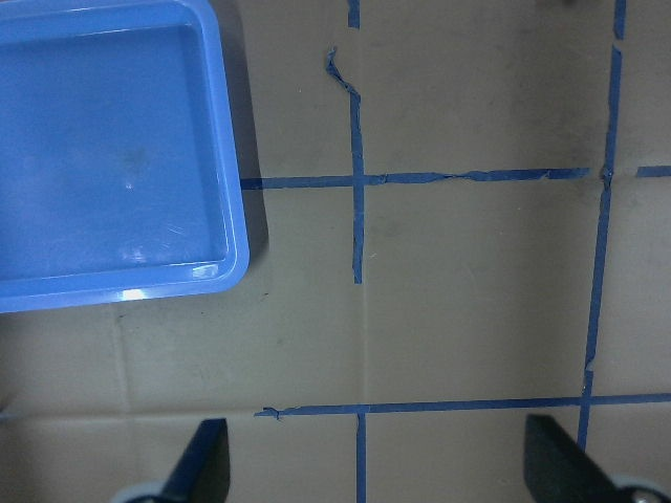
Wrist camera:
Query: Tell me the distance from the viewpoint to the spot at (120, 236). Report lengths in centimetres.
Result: 46.9
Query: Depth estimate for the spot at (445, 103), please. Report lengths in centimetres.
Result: 44.5
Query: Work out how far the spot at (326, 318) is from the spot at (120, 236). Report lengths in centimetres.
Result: 21.7
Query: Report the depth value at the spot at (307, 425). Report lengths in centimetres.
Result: 51.5
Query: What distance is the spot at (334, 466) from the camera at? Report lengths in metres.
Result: 0.526
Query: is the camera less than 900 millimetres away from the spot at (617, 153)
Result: yes
